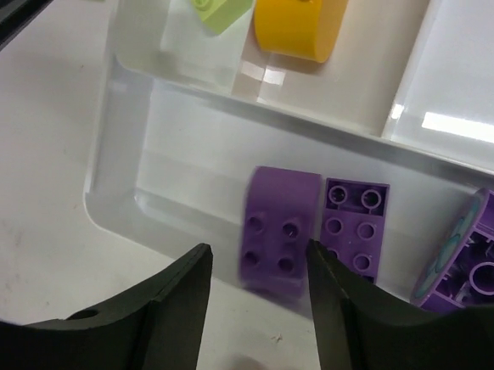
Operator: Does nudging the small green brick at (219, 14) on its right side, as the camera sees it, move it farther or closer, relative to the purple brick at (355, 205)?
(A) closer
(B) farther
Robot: B
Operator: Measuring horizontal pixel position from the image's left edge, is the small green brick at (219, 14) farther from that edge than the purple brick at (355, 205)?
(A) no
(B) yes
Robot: A
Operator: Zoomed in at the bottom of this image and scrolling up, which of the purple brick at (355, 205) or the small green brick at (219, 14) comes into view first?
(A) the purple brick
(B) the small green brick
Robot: A
